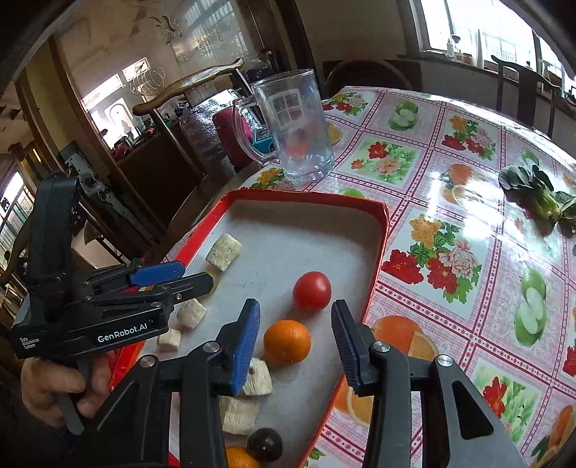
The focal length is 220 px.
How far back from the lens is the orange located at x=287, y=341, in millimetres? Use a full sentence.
Along the camera's viewing axis, the orange located at x=287, y=341 is 145mm out.
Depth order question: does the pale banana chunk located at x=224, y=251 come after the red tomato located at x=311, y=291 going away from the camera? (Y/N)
Y.
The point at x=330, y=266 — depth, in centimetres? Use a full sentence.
In camera coordinates, the point at x=330, y=266 has a depth of 20.7cm.
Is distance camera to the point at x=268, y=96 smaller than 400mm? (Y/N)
Y.
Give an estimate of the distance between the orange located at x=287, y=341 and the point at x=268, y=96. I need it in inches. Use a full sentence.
The orange located at x=287, y=341 and the point at x=268, y=96 sit about 10.1in from each other.
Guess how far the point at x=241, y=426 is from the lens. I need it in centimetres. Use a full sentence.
From the viewpoint of this photo, the point at x=241, y=426 is 11.8cm away.
